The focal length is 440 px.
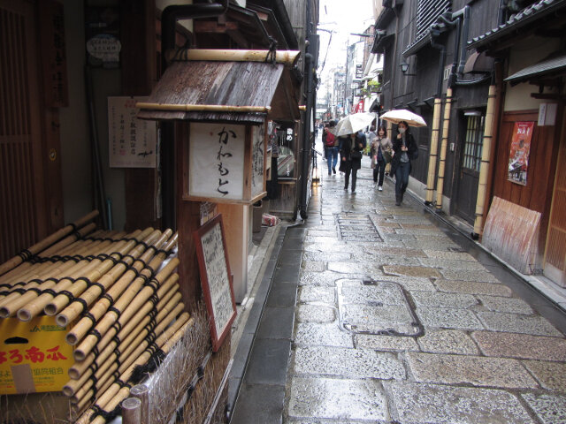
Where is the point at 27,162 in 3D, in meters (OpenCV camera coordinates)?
(-1.94, -0.38, 3.36)

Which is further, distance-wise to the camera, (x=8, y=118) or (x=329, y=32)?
(x=329, y=32)

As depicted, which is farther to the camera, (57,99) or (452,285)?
(452,285)

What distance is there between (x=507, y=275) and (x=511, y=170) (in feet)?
7.67

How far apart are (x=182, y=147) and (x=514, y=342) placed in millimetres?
5180

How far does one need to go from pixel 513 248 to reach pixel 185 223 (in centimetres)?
764

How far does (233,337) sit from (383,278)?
3.64m

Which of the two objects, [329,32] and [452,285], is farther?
[329,32]

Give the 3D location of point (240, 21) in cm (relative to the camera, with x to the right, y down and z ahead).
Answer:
(-50, -228, 527)

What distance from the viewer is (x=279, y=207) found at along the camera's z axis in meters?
12.8

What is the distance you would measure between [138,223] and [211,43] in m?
3.85

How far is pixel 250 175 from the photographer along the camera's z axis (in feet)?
11.0

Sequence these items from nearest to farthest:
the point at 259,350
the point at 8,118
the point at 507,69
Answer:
the point at 8,118 → the point at 259,350 → the point at 507,69

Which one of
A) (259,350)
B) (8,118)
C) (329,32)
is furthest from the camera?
(329,32)

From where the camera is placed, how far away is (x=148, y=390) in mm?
2393

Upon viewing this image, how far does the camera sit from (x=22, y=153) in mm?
3293

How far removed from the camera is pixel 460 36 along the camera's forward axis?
13281 millimetres

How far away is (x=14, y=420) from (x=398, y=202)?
46.8 ft

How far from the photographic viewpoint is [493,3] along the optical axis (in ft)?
35.9

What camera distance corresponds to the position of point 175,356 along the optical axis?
10.2 feet

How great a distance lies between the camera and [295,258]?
9.39m

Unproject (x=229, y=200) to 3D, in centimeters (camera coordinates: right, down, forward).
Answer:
(-42, -9, 343)

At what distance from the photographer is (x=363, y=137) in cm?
1780
